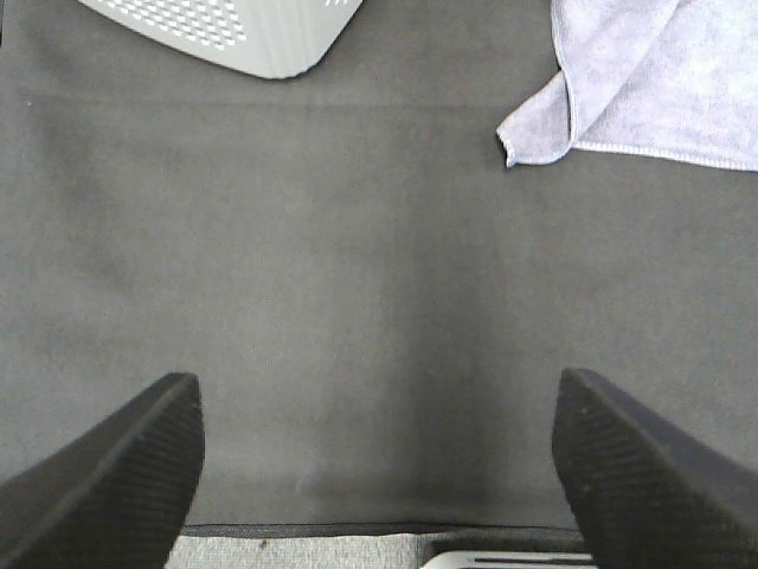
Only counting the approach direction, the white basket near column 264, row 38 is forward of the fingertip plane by 29cm.
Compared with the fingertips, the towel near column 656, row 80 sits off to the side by 21cm to the right.
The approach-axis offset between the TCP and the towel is 34cm.
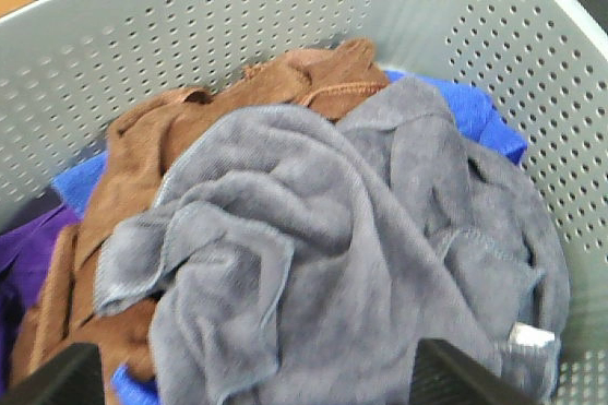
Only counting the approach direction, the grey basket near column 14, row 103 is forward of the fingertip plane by 16cm.
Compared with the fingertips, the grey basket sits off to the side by 11cm to the left.
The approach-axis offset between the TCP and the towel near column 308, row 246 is 16cm.
